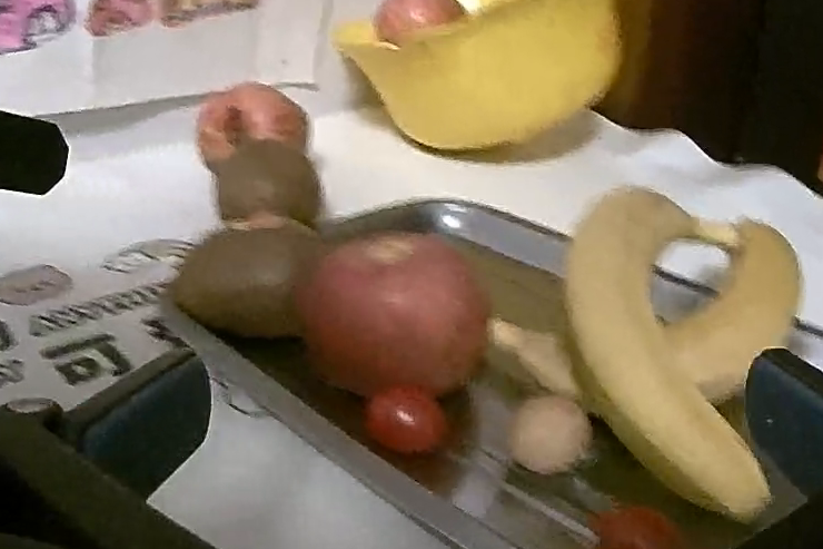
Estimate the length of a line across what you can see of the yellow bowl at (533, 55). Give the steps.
Actual size ~ 16.8 cm
Edges: (378, 95), (617, 17)
Size in pixels = sqrt((617 - 378)**2 + (95 - 17)**2) = 251 px
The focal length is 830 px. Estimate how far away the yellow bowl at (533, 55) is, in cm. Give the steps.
Distance = focal length * actual size / size in pixels = 830 * 16.8 / 251 = 55.6 cm
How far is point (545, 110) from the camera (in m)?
0.53
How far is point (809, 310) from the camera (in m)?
0.41
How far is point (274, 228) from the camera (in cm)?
33.3
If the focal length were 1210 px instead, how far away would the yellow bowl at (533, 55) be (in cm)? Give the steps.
Distance = focal length * actual size / size in pixels = 1210 * 16.8 / 251 = 81.0 cm
